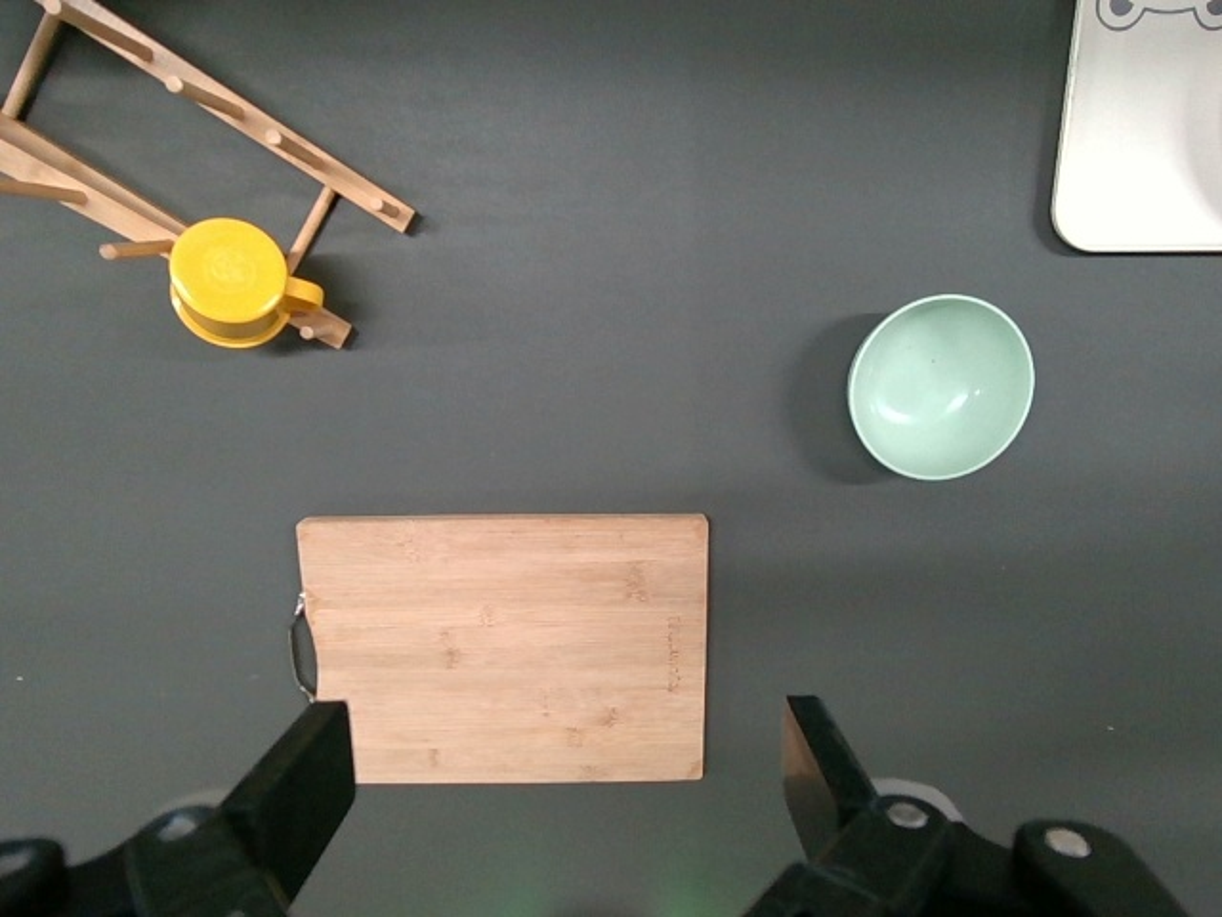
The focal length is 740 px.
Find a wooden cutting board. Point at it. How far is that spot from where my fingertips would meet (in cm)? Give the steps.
Where the fingertips would meet: pixel (570, 746), depth ≈ 16.4 cm
Wooden cutting board: pixel (493, 648), depth ≈ 61.6 cm
Ahead = object depth - fingertip depth = 61.6 - 16.4 = 45.2 cm
Right of the fingertips ≈ -9.2 cm
Down from the fingertips ≈ 8.9 cm
Straight-line distance = sqrt(ahead^2 + right^2 + down^2) = sqrt(45.2^2 + (-9.2)^2 + 8.9^2) = 47.0 cm
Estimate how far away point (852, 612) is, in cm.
62.6
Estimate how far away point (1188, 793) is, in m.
0.667
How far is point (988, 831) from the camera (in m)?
0.674
